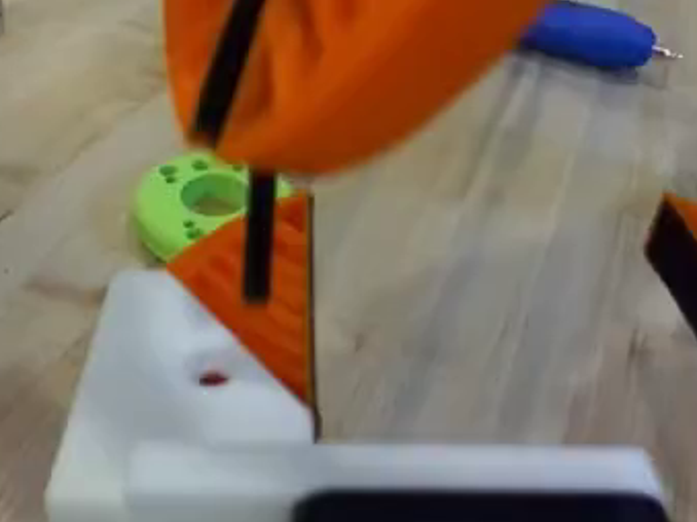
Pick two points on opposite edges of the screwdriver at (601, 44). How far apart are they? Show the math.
True size ≈ 4.6 cm
Endpoints: (596, 67), (610, 11)
Size in the image = √((610 − 596)² + (67 − 11)²) = 58 px
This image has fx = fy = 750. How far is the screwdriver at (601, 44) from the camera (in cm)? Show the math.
Depth = focal length × true size ÷ size in the image = 750 × 4.6 ÷ 58 = 59.5 cm
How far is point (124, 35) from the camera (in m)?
0.602
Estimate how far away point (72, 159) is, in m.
0.466
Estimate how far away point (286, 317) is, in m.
0.148
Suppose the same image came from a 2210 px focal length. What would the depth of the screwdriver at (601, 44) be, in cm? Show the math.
Depth = focal length × true size ÷ size in the image = 2210 × 4.6 ÷ 58 = 175.3 cm
